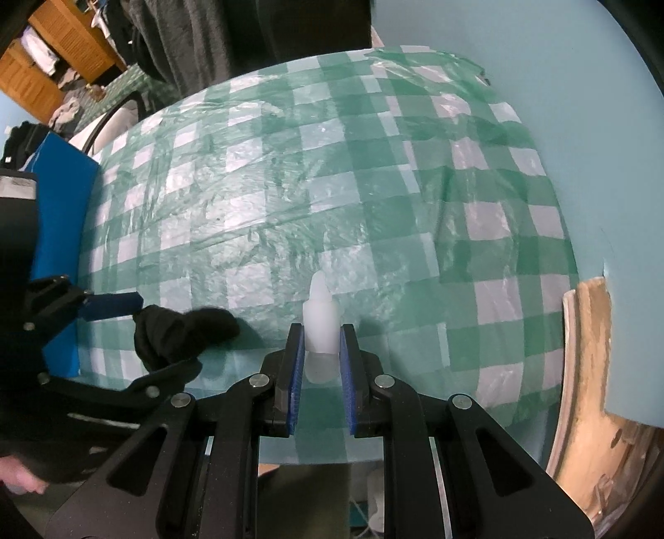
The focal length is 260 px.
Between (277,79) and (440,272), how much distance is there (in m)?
0.250

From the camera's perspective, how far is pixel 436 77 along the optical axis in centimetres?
18.9

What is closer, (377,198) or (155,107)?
(377,198)

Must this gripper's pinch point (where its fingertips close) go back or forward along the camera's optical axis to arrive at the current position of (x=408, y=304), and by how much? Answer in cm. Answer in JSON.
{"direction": "forward", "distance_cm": 2.7}

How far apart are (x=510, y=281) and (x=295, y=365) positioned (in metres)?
0.156

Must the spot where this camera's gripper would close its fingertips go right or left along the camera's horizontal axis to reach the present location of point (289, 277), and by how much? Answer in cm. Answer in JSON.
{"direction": "left", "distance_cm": 2.3}

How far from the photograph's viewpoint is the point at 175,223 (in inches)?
7.85

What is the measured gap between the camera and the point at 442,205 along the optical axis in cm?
16.5

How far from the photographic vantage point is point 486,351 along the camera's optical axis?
0.140 meters

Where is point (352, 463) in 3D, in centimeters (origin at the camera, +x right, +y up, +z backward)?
(2.2, -13.6, -14.1)

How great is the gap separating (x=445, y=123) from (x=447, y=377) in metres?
0.202

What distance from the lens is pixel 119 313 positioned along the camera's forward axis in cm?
13.6

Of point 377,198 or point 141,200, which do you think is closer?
point 377,198

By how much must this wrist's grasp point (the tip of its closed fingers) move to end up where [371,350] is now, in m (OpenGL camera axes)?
(0.030, -0.015, -0.025)

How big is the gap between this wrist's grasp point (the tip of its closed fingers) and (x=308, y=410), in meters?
0.063

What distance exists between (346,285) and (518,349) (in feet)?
0.440

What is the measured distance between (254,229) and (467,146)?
187 millimetres

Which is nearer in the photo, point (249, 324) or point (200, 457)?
point (200, 457)

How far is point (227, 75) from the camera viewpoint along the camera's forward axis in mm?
401

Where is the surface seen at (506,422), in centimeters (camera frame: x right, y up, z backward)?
(13.4, -11.2, -12.4)

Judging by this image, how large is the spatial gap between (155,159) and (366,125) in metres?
0.227

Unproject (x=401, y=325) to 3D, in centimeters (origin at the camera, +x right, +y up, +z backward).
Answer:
(5.0, -3.6, -15.4)

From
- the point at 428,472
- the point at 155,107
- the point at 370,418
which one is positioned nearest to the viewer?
the point at 428,472

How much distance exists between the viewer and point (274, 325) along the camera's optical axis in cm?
16.8

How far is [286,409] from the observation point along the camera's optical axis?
2.64 inches

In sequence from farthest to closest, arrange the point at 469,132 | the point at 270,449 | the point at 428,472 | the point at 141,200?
the point at 141,200
the point at 469,132
the point at 270,449
the point at 428,472

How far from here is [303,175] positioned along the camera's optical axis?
18.7cm
